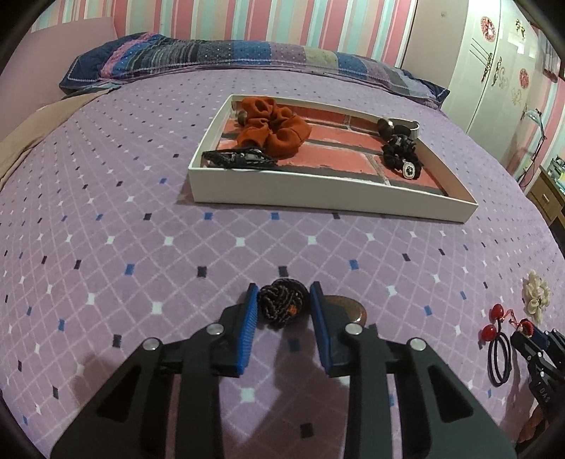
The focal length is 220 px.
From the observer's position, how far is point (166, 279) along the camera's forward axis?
12.2cm

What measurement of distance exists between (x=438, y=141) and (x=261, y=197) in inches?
22.36

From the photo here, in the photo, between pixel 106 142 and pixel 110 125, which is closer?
pixel 106 142

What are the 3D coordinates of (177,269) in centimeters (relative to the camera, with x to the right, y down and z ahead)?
(-6.8, 2.5, 12.8)

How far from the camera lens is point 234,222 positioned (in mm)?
162

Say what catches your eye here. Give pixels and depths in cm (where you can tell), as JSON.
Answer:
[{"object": "orange scrunchie", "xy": [273, 129]}, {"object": "white wardrobe", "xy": [494, 60]}, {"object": "dark braided knot ornament", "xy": [282, 307], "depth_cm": 10.8}, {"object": "black clip", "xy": [238, 159], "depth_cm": 15.5}, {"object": "white tray", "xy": [332, 203], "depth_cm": 17.9}]

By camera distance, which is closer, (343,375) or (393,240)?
(343,375)

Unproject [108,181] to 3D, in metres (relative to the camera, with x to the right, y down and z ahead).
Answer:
(-0.188, -0.054, 0.175)

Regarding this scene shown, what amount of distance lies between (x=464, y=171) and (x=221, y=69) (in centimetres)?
93.5

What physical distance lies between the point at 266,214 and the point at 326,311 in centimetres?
10.3

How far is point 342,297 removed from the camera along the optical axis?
12.3 cm

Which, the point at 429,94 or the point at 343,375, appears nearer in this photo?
the point at 343,375

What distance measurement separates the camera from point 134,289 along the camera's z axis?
0.11 metres

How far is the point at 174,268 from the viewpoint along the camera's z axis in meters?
0.13

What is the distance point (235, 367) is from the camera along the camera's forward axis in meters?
0.06

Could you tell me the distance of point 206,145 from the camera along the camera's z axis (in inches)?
7.50

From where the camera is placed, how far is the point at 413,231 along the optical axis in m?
0.19

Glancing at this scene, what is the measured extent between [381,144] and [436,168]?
0.10 meters
